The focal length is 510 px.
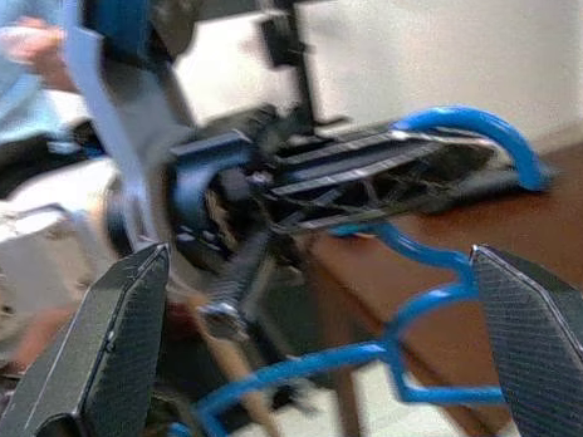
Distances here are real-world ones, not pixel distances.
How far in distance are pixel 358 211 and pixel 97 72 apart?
0.090m

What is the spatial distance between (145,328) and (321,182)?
0.077m

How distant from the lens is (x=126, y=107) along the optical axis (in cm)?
15.2

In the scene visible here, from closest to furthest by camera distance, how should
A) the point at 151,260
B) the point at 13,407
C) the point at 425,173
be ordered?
the point at 13,407 < the point at 151,260 < the point at 425,173

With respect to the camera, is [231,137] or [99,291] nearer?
[99,291]

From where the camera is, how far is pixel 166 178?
0.163 metres

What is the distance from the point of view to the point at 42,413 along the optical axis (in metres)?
0.068

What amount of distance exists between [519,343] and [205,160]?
0.106 metres

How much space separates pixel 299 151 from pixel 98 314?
9.7cm

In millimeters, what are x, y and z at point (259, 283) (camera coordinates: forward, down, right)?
(154, 19, -9)

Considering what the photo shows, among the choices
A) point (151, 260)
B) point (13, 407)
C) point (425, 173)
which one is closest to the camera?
point (13, 407)

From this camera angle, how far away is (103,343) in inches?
3.01

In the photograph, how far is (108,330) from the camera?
7.9 centimetres

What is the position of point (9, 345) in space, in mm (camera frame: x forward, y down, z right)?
(229, 58, -128)

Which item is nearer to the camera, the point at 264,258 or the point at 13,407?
the point at 13,407

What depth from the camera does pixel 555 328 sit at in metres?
0.079

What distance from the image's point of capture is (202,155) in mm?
161

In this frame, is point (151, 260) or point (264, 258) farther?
point (264, 258)

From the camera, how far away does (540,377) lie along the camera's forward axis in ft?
0.275

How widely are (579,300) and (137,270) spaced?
0.252ft

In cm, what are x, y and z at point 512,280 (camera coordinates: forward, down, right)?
(9.5, 1.1, 4.1)

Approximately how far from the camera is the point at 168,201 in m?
0.162

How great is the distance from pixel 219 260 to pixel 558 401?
0.109 meters
